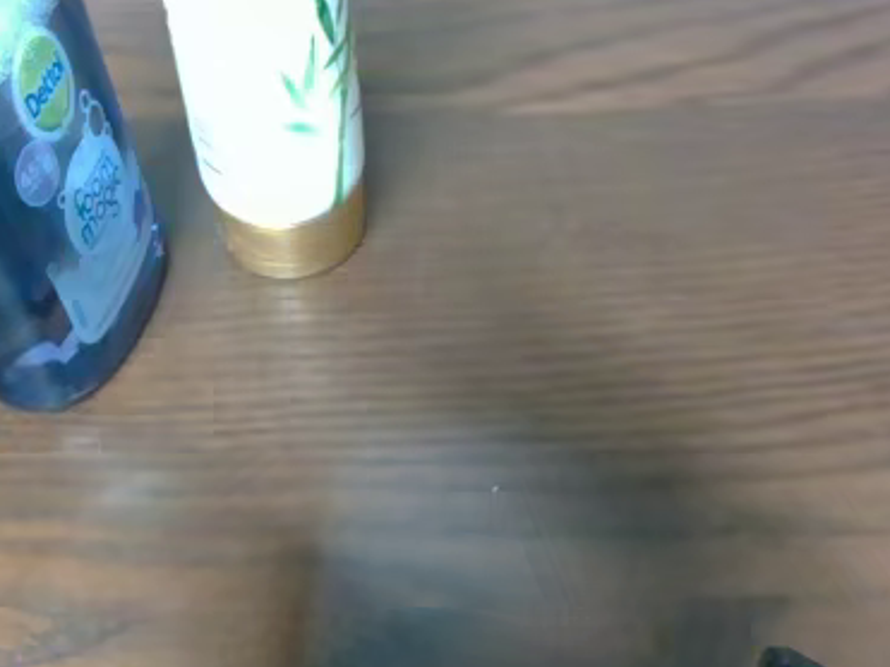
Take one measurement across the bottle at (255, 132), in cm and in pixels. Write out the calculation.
Physical size ~ 4.5 cm
Edge pixels: (192, 138), (359, 124)
Size in pixels = sqrt((359 - 192)**2 + (138 - 124)**2) = 168 px
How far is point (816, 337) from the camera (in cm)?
22.3
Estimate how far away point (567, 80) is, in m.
0.28
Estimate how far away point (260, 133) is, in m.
0.20
